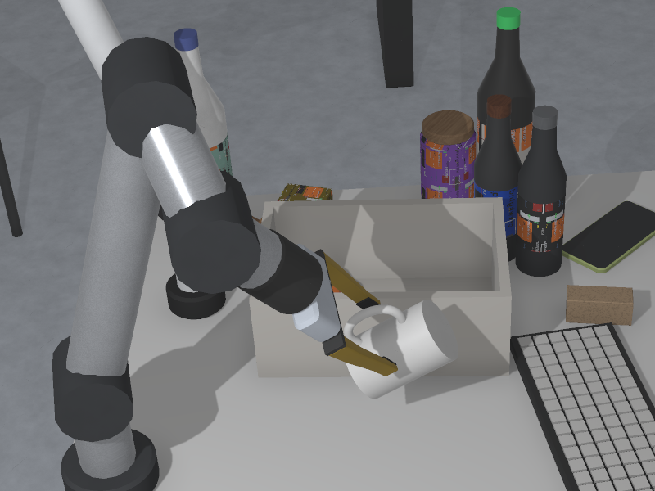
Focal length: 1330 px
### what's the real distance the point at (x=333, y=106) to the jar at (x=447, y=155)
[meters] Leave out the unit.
2.22

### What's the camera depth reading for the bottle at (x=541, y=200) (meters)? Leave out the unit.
1.65

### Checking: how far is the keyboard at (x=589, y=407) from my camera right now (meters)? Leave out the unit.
1.50

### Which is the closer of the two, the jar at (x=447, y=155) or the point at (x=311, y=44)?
jar at (x=447, y=155)

